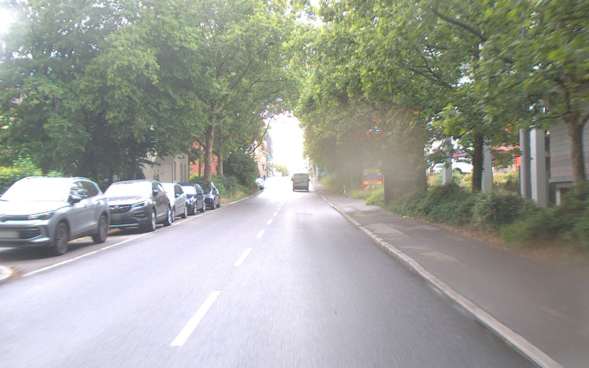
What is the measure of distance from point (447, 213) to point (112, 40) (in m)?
24.1

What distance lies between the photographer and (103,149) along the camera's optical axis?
39.8m

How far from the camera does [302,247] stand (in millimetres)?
15534

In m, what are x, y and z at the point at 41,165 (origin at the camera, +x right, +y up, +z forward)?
(-14.00, 1.00, 36.44)

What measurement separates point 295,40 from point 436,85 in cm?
536

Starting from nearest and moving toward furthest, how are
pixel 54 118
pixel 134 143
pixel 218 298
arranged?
pixel 218 298 < pixel 54 118 < pixel 134 143

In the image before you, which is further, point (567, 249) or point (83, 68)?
point (83, 68)

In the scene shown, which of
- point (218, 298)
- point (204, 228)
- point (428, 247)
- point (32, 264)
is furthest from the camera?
point (204, 228)

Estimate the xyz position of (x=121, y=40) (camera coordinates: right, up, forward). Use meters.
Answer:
(-9.23, 7.33, 34.97)

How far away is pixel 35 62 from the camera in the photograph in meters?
35.6

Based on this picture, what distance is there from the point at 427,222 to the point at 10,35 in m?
28.3

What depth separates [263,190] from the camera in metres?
78.4

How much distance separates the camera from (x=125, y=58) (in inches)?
1335

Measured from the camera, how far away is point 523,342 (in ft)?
20.5

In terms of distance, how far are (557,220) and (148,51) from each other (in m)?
27.4

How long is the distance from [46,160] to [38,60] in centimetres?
628

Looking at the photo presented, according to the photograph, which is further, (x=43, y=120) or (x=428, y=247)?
(x=43, y=120)

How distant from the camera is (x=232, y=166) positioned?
61.6 meters

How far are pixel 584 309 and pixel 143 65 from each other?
98.1 ft

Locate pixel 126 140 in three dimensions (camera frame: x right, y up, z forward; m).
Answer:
(-9.92, 2.46, 38.66)

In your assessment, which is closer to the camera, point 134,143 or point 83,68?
point 83,68

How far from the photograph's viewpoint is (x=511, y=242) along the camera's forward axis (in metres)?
13.9

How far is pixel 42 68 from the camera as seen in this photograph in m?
35.9
